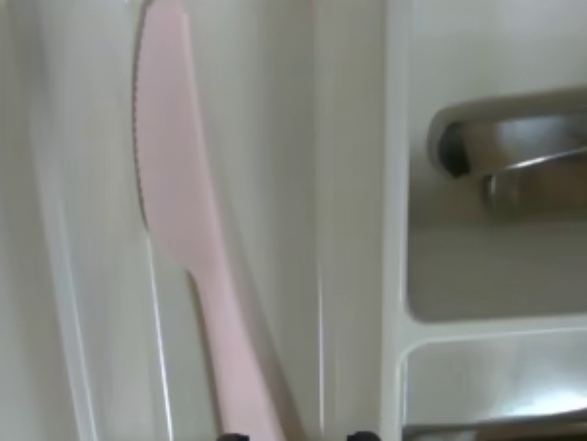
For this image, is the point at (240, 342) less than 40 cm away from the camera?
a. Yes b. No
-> a
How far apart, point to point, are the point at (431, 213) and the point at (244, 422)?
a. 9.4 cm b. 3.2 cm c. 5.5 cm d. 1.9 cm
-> a
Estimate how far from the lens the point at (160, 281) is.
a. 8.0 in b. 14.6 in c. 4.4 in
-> a
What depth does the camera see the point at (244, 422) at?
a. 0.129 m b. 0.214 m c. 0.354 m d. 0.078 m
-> b
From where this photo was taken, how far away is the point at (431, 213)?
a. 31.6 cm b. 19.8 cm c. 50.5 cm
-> b
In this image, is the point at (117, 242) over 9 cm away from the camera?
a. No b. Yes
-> b
